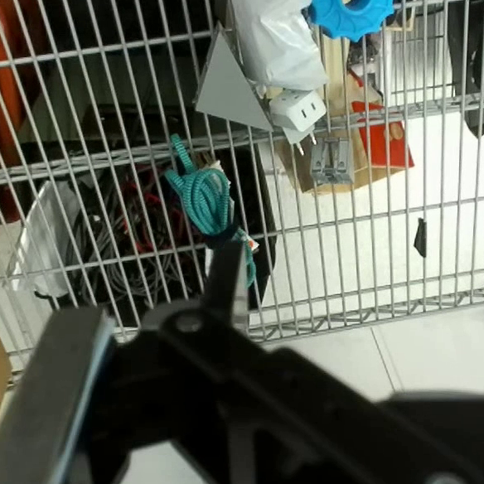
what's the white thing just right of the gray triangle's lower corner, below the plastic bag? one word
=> Adapter
Quick one: is the white plug adapter located at column 299, row 112 under 10 cm wide?
=> Yep.
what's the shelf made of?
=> It looks like metal wire.
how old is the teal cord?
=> I can't tell the teal cord's age from a photo.
